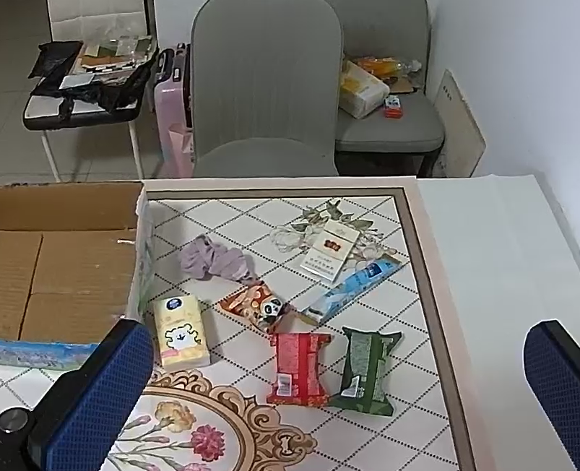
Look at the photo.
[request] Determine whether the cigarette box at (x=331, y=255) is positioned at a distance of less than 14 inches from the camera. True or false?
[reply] false
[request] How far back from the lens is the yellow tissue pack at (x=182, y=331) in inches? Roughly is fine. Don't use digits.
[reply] twenty-two inches
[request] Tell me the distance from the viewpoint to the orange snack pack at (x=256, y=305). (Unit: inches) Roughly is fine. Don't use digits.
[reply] twenty-four inches
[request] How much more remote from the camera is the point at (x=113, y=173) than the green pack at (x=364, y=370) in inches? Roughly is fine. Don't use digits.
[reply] forty-five inches
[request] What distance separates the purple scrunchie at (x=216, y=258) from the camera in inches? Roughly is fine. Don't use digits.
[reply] twenty-six inches
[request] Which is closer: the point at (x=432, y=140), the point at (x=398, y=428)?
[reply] the point at (x=398, y=428)
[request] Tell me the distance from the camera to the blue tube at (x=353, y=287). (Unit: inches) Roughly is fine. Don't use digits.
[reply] twenty-five inches
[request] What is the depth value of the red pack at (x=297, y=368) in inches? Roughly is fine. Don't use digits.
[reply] twenty-two inches
